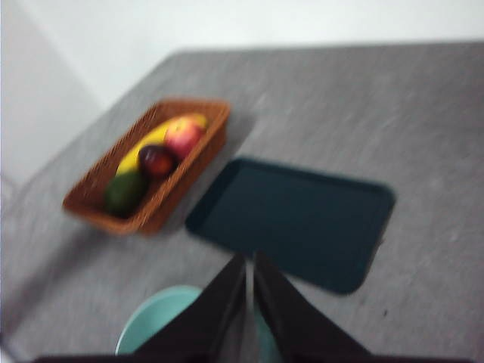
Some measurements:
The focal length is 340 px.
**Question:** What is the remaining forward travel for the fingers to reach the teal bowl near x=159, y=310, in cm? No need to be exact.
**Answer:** Something like 20 centimeters.

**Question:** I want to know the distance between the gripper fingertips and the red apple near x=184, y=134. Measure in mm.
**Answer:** I'd put it at 443 millimeters.

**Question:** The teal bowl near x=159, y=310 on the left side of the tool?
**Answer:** yes

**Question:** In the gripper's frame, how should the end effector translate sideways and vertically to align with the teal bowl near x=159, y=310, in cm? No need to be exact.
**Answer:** Move the gripper 10 centimeters left and 21 centimeters down.

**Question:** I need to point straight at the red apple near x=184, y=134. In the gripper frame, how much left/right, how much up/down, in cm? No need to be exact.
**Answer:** To line the gripper up with the red apple near x=184, y=134 in its own frame, it should move 10 centimeters left and 6 centimeters down.

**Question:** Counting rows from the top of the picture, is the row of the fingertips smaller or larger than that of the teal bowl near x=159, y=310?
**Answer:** The row number is smaller for the fingertips.

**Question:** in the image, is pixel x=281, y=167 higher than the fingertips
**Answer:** Yes.

